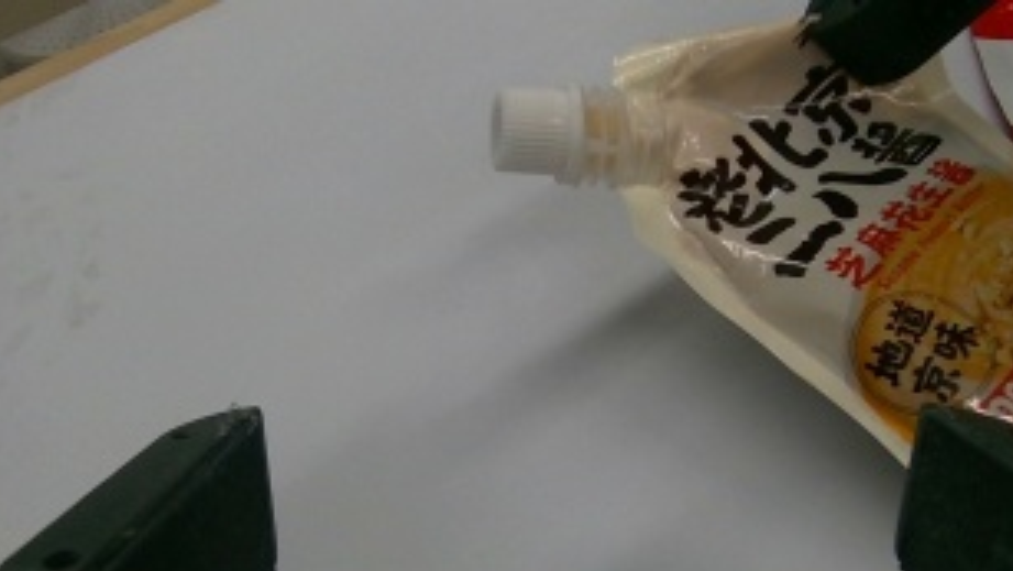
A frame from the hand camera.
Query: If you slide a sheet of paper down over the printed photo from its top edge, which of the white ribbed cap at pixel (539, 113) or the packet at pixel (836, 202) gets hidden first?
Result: The white ribbed cap
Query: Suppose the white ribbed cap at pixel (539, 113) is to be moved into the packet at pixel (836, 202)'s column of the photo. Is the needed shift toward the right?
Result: Yes
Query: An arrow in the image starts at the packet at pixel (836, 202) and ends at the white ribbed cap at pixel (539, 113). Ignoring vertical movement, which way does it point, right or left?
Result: Left
